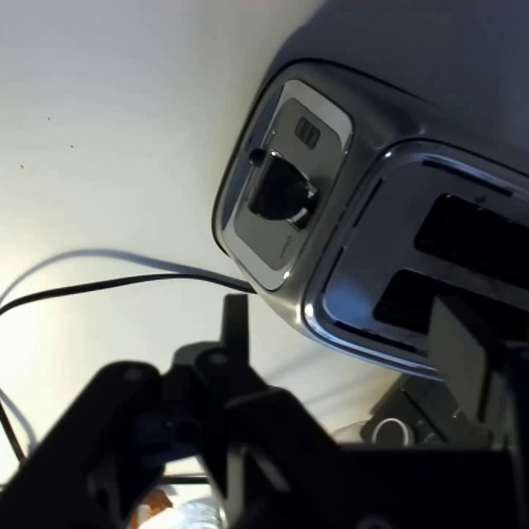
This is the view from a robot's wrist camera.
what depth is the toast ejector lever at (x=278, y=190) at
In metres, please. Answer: The toast ejector lever at (x=278, y=190) sits about 0.322 metres away.
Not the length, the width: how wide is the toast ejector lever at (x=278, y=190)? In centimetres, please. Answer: Something like 3.7 centimetres.
